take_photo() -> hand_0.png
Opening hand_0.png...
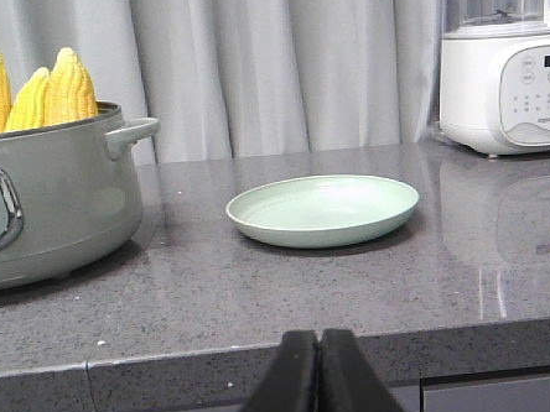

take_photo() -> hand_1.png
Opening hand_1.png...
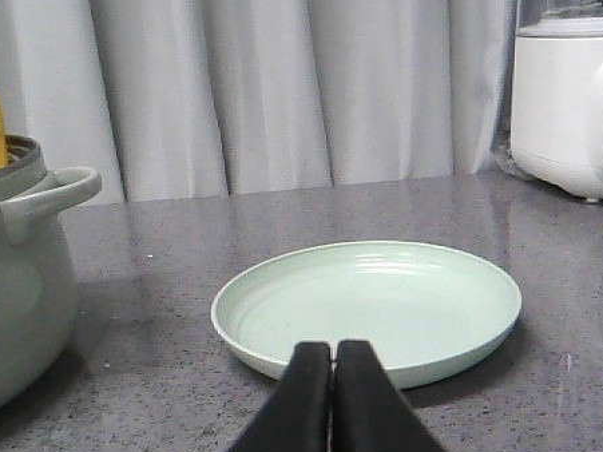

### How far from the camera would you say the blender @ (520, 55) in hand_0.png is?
Depth: 31.3 inches.

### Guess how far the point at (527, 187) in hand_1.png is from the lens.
Looks like 29.7 inches.

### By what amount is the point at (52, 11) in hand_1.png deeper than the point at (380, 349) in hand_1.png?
13.3 inches farther.

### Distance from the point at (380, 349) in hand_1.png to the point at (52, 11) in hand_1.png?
Somewhere around 22.2 inches.

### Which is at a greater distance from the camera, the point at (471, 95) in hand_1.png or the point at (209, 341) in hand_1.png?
The point at (471, 95) in hand_1.png is deeper.

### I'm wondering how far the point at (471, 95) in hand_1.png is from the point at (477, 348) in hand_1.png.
About 20.7 inches, straight-line.

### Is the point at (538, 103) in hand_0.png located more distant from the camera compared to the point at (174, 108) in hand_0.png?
no

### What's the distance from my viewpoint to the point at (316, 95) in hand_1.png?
I'd say 31.4 inches.

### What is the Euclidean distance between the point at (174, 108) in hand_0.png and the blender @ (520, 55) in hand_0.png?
Around 21.3 inches, point to point.

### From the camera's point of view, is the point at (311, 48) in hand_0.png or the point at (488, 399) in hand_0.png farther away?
My answer is the point at (311, 48) in hand_0.png.

